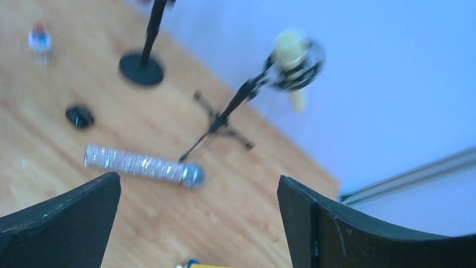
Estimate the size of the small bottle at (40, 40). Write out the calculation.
Real size ~ 8.3 cm
Endpoints: (40, 24), (40, 64)
Apparent size = 64 - 24 = 40 px
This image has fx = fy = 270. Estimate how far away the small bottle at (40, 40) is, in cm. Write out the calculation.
Distance = focal length * real size / apparent size = 270 * 8.3 / 40 = 56.0 cm
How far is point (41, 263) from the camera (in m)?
0.08
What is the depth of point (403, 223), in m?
0.56
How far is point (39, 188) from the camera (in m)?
0.46
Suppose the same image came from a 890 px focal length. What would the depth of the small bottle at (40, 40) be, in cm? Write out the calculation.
Distance = focal length * real size / apparent size = 890 * 8.3 / 40 = 184.7 cm
